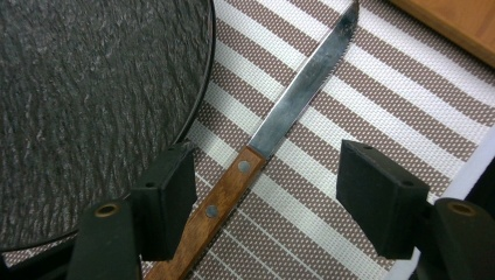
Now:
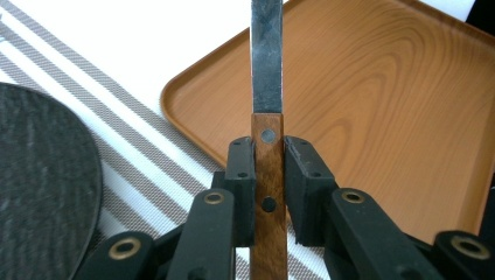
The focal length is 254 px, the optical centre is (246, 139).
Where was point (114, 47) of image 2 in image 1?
out of view
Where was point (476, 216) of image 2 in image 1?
out of view
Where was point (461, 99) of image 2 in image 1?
out of view
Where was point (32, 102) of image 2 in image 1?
out of view
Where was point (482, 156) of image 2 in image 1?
out of view
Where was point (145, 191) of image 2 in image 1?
[255, 16]
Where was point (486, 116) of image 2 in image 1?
out of view
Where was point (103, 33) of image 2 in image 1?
out of view
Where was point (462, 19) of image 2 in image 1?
out of view
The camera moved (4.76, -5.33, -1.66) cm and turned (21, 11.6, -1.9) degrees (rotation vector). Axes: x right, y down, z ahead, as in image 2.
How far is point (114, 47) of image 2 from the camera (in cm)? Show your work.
In image 1: out of view, so can't triangulate
Depth by eye ≈ 25.4 cm
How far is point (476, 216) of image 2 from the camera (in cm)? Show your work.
In image 1: out of view, so can't triangulate
Depth by eye ≈ 19.7 cm
